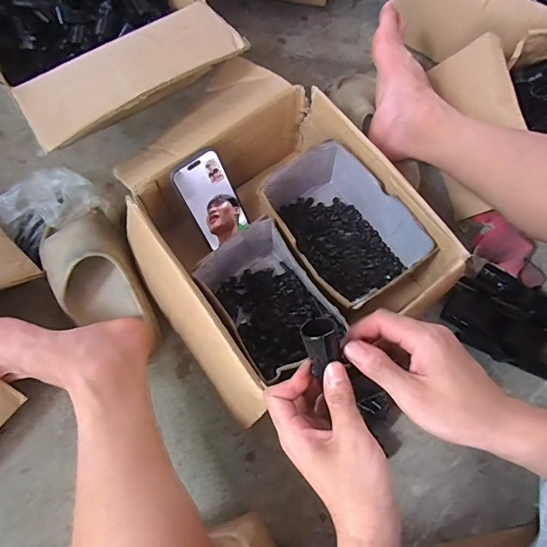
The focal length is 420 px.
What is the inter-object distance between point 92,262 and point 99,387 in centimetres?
18.7

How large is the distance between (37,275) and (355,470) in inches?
18.38

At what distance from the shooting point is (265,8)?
0.806 m

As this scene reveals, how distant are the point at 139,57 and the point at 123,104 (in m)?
0.084

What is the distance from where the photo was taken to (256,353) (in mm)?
542

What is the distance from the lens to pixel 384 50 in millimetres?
614

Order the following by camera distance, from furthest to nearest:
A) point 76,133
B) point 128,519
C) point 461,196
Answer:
point 461,196
point 76,133
point 128,519

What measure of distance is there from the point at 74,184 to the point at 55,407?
30.6cm

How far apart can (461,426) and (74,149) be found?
0.681 m

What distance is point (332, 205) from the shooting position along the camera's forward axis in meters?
0.644

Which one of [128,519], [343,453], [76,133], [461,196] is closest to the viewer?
[343,453]

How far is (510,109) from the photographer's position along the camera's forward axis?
1.911ft

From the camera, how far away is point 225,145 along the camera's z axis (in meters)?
0.581

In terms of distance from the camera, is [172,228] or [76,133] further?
[172,228]

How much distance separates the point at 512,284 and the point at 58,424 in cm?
65.6

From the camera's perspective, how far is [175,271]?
48.0cm

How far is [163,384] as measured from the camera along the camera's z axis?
0.565m

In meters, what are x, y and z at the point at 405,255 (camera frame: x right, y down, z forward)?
(0.191, -0.026, 0.600)

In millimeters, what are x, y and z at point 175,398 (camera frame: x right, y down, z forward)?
(-133, 170, 563)

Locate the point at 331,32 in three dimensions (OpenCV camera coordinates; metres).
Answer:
(0.110, -0.456, 0.785)

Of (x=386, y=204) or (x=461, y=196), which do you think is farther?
(x=461, y=196)

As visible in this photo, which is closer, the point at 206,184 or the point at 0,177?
the point at 206,184

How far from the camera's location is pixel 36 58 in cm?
67.4
